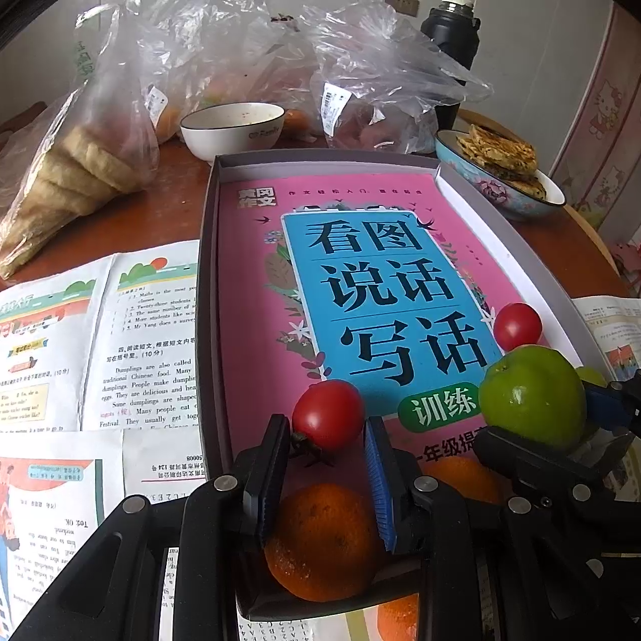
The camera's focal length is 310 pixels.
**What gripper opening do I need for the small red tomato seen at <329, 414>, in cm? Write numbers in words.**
Three centimetres

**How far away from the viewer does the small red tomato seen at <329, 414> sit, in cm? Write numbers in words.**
Eleven centimetres

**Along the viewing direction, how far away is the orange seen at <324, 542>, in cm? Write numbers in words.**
Eight centimetres

